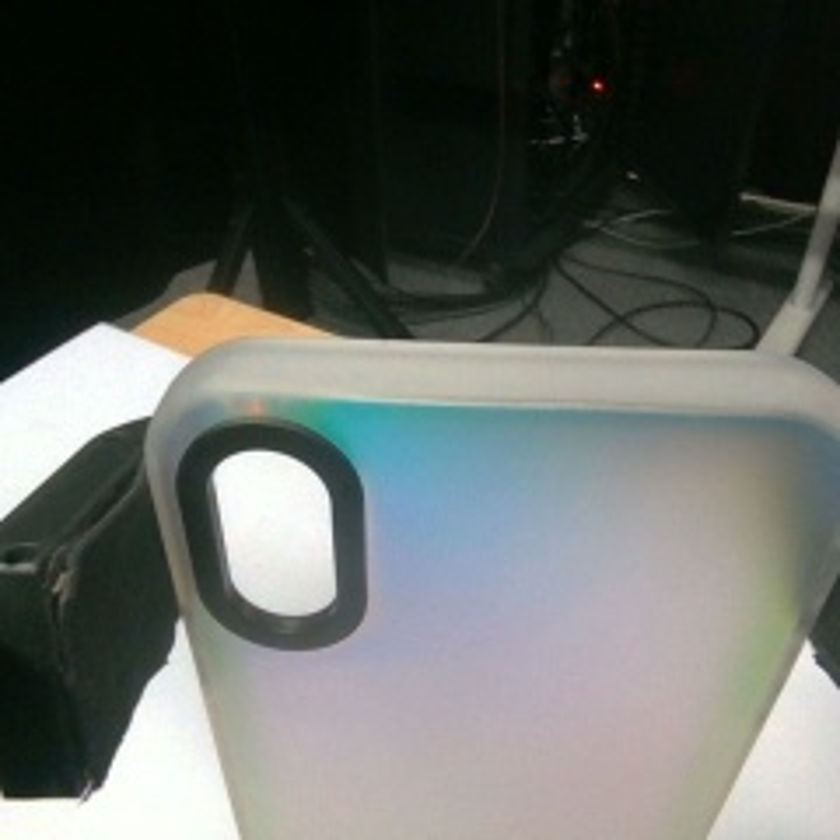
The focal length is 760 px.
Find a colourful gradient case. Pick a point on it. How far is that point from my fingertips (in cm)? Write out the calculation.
Where the fingertips would meet: at (464, 462), depth ~ 11.2 cm
Colourful gradient case: at (600, 502), depth ~ 6.9 cm
Ahead = object depth - fingertip depth = 6.9 - 11.2 = -4.3 cm
Right of the fingertips ~ 0.9 cm
Down from the fingertips ~ 0.1 cm
Straight-line distance = sqrt(ahead**2 + right**2 + down**2) = sqrt((-4.3)**2 + 0.9**2 + 0.1**2) = 4.4 cm
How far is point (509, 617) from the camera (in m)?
0.077
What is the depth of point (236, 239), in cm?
156.6
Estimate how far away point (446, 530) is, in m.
0.072
